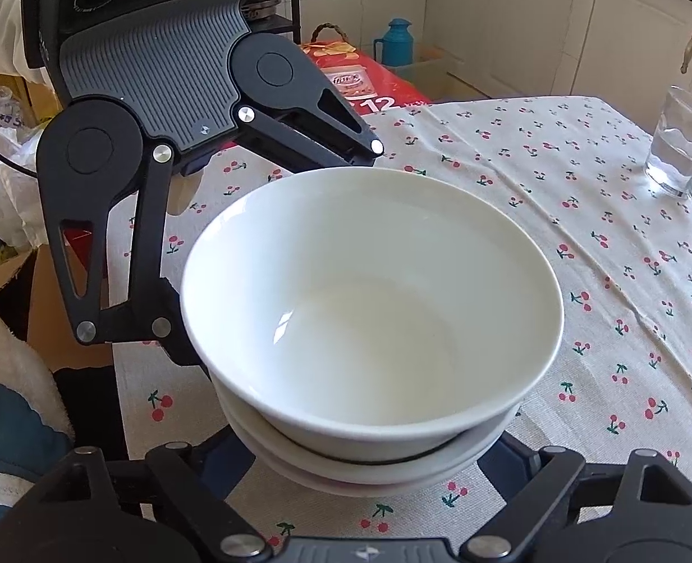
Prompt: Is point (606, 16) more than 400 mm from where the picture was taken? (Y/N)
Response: Y

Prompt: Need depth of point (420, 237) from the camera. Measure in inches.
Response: 5.8 in

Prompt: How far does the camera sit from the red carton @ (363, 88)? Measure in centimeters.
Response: 48.0 cm

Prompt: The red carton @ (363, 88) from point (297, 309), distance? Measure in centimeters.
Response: 42.1 cm

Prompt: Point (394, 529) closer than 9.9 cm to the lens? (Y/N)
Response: N

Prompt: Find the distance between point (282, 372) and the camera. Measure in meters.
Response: 0.128 m

